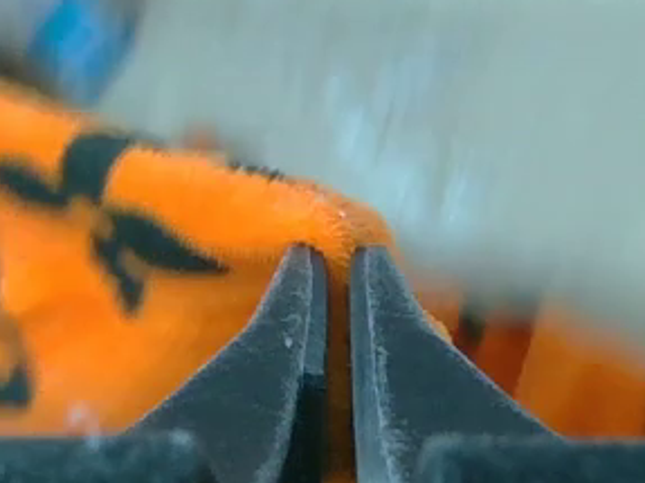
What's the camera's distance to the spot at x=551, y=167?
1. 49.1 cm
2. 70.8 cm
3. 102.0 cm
1. 49.1 cm
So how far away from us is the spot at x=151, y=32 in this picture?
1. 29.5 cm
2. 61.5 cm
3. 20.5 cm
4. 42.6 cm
2. 61.5 cm
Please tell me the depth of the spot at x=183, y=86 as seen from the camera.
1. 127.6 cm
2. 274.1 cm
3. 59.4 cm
3. 59.4 cm
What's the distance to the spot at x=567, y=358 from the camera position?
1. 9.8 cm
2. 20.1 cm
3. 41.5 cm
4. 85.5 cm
3. 41.5 cm
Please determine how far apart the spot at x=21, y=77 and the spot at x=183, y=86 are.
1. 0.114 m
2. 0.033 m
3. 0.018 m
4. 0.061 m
1. 0.114 m
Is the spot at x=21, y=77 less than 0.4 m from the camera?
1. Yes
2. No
2. No
